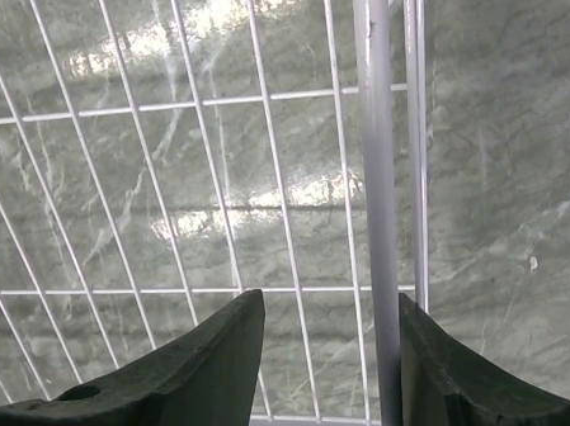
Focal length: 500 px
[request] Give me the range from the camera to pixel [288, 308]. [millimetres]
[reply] 283 mm
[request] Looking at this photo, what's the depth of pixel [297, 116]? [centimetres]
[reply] 23 cm
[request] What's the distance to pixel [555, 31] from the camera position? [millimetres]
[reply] 189 mm
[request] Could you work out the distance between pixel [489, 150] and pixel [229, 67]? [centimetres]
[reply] 12 cm
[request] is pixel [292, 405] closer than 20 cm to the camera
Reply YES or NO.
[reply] NO
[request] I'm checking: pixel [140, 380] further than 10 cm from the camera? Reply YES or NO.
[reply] NO
